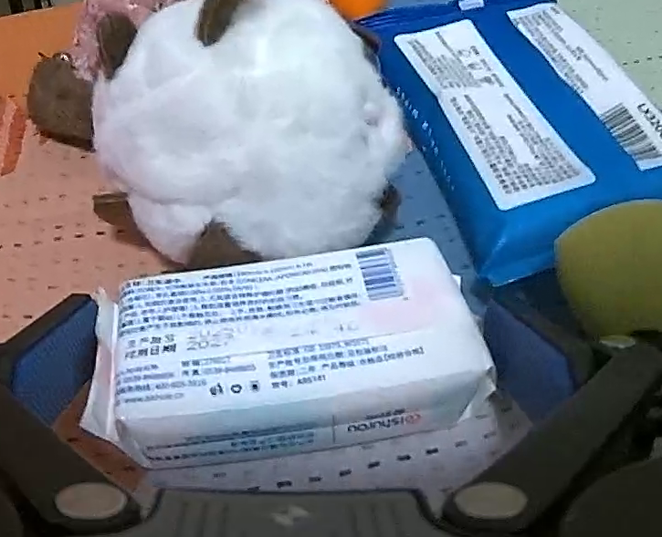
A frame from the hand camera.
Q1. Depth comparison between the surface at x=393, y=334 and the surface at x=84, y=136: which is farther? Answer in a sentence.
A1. The surface at x=84, y=136 sits farther back.

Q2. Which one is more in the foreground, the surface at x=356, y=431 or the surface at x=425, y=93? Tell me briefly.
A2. The surface at x=356, y=431, it seems.

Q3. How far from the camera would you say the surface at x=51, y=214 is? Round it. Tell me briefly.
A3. Approximately 20 cm.

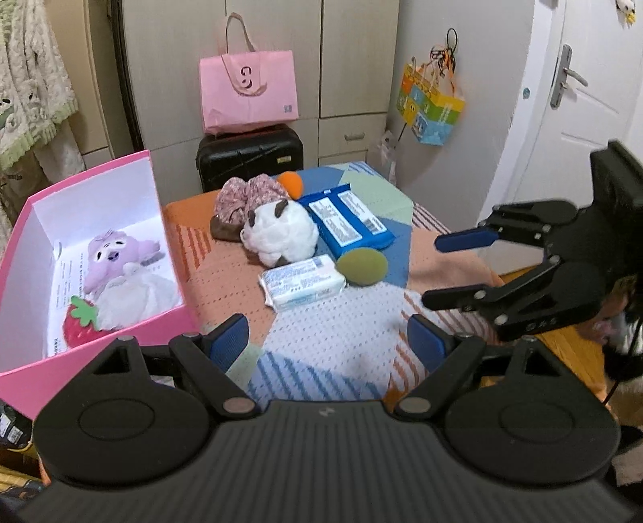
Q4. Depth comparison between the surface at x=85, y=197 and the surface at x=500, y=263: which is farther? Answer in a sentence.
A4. The surface at x=500, y=263 sits farther back.

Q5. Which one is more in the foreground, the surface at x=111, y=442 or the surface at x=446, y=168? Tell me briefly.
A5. The surface at x=111, y=442, it seems.

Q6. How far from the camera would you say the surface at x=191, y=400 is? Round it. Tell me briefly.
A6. Approximately 6 cm.

